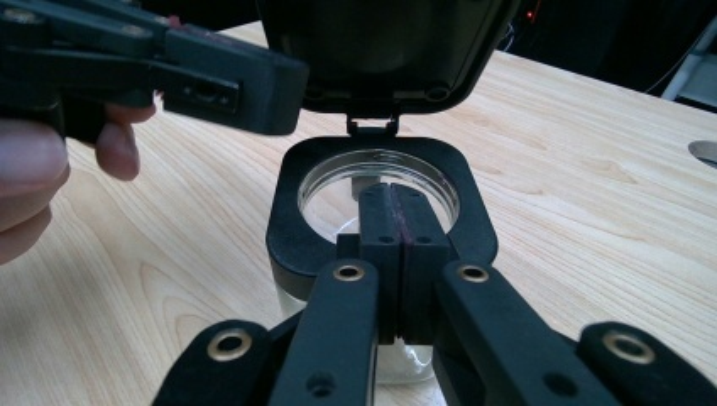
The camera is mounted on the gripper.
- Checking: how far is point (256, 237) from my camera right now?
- Seen from the camera, point (256, 237) lies at a depth of 22.3 centimeters.
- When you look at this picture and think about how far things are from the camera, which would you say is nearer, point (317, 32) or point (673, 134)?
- Measured from the camera, the closer of point (317, 32) and point (673, 134) is point (317, 32).
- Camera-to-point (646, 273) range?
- The scene depth at point (646, 273) is 20.8 centimeters.
